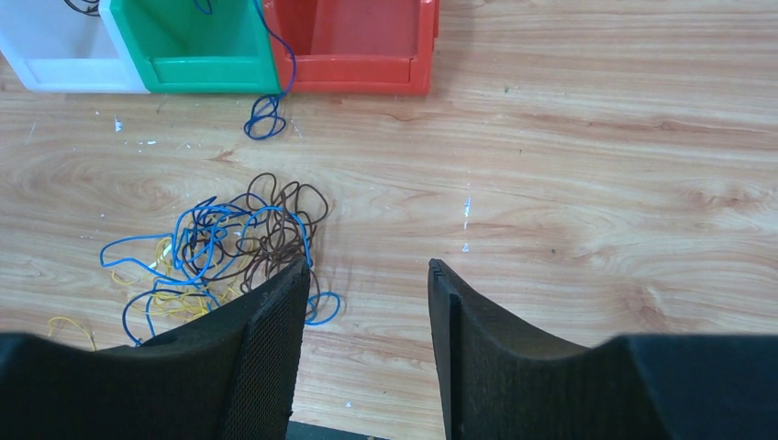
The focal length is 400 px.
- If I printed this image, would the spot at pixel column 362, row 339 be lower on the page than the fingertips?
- Yes
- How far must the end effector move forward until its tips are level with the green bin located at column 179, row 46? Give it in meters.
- Approximately 0.268 meters
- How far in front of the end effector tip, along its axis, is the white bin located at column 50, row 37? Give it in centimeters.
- Approximately 27.9 centimeters
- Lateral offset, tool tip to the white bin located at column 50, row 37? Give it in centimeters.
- 30.6 centimeters to the left
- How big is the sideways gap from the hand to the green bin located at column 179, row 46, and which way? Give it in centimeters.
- 18.3 centimeters to the left
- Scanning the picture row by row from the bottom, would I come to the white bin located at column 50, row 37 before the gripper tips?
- No
